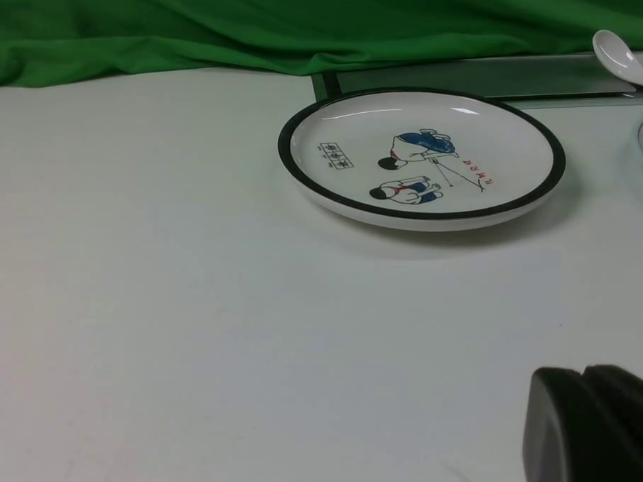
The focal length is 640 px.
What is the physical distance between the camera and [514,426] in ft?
0.88

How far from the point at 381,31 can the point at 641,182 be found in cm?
27.7

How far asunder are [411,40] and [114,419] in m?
0.45

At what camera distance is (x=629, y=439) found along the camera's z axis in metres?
0.09

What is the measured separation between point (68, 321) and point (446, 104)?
0.32 meters

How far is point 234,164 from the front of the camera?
450 millimetres

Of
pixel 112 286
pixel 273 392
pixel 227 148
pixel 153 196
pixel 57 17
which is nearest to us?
pixel 273 392

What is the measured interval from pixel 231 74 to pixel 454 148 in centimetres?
23.0

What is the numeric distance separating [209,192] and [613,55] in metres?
0.39

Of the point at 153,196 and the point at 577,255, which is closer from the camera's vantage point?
the point at 577,255

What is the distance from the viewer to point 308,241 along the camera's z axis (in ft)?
1.23

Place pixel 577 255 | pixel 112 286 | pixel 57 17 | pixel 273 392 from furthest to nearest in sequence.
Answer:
1. pixel 57 17
2. pixel 577 255
3. pixel 112 286
4. pixel 273 392

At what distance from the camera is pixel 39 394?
28.0 centimetres

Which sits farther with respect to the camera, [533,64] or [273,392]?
[533,64]

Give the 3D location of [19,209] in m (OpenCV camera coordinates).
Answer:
(-0.186, -0.020, 0.401)

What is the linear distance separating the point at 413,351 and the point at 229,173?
199mm

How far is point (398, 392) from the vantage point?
0.28 metres

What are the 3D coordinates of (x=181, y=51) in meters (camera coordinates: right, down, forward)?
(-0.126, -0.171, 0.584)

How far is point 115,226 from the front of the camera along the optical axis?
1.264 ft

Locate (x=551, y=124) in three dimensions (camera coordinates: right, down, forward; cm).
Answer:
(18.1, -9.2, 50.4)

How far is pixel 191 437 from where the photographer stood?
26.2 centimetres

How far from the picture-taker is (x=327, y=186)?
412 millimetres

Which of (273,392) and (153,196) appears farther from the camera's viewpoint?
(153,196)
